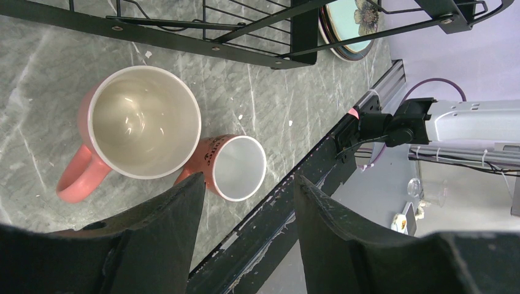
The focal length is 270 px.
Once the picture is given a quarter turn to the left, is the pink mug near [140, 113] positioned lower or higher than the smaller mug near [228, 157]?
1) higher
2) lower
2
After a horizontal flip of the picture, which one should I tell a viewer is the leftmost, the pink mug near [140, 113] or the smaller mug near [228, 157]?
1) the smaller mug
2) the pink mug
1
